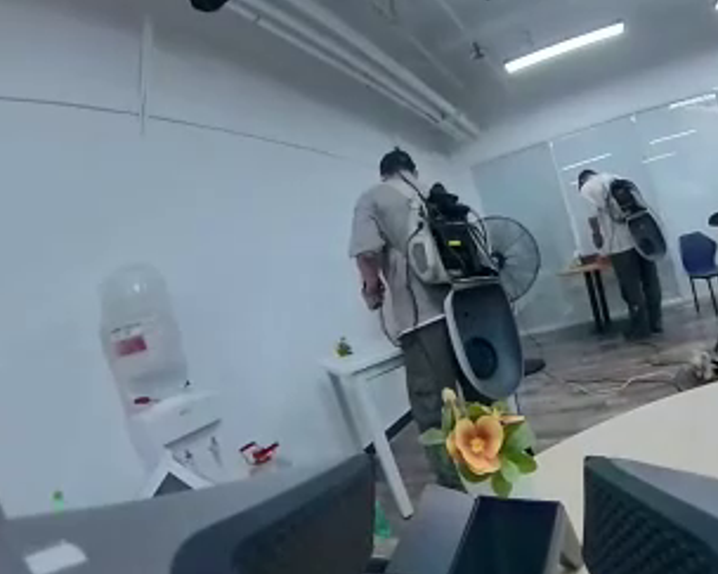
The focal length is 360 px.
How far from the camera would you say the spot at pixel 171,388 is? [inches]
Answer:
53.2 in
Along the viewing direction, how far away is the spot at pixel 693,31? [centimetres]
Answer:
234.8 cm
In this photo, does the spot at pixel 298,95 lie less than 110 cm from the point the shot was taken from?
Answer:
no
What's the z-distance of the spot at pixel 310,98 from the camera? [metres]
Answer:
2.688 m
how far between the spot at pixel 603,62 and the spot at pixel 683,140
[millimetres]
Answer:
1361 mm
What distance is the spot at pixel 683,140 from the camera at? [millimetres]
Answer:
2699 mm
